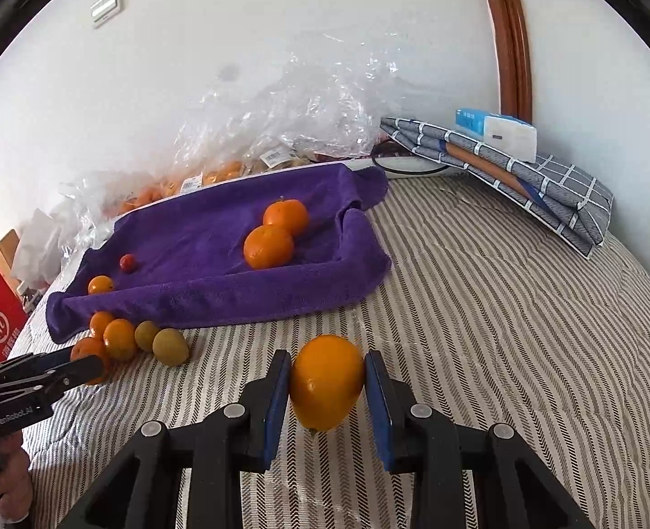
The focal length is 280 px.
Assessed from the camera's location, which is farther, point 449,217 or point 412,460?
point 449,217

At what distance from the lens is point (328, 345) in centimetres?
11.1

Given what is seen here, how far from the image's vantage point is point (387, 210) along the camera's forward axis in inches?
11.54

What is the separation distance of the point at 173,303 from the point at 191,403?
77 mm

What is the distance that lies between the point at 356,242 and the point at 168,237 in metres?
0.27

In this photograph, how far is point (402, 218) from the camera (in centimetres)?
27.5

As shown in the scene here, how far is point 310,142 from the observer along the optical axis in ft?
1.20

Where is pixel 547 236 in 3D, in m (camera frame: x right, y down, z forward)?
(0.228, -0.034, 0.218)

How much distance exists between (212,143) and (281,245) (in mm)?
359

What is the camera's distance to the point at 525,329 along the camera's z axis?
14.6 centimetres

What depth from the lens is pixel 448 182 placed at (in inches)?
13.28

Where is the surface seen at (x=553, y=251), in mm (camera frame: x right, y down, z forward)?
(216, -18, 199)

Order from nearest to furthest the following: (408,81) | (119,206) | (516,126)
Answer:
(516,126) < (119,206) < (408,81)

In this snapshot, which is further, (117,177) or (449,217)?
(117,177)

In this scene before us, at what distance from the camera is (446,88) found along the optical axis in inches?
17.07

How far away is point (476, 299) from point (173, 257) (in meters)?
0.30

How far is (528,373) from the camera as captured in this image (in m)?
0.12

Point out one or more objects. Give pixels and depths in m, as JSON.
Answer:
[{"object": "smooth fruit", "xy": [326, 381], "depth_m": 0.097}]
